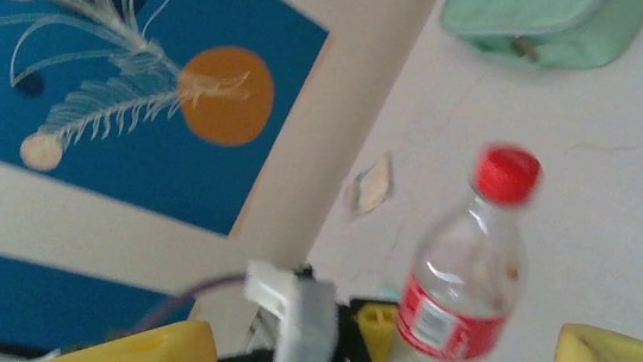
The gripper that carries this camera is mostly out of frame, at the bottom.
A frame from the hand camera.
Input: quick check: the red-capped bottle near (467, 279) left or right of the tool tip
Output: Right.
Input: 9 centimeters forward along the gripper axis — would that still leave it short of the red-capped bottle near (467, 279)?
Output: Yes.
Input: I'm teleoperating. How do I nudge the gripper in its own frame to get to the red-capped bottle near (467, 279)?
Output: Right: 4.4 centimeters, down: 8.8 centimeters and forward: 12.9 centimeters.
